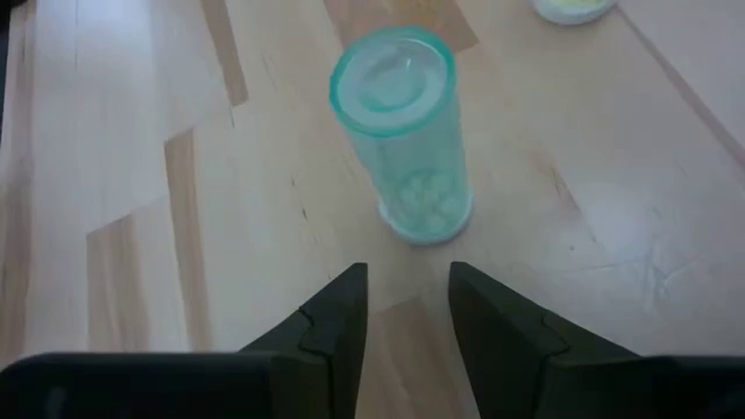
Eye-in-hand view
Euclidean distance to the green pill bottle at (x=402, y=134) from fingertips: 6 cm
